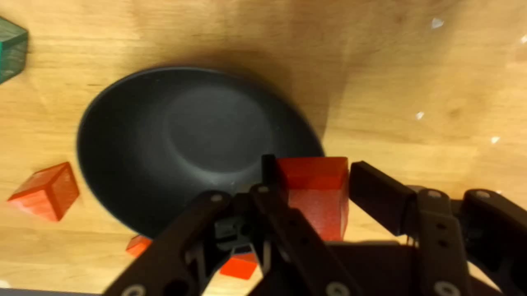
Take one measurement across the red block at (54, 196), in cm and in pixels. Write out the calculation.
True size ≈ 4.5 cm
Opposite edges: (31, 176), (68, 208)
Size in the image = √((68 - 31)² + (208 - 176)²) = 49 px
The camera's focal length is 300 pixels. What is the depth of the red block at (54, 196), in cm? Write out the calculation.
Depth = focal length × true size / size in the image = 300 × 4.5 / 49 = 27.6 cm
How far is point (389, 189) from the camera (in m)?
0.13
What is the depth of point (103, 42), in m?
0.22
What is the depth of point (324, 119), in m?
0.25
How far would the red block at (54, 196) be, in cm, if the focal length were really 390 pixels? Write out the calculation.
Depth = focal length × true size / size in the image = 390 × 4.5 / 49 = 35.8 cm
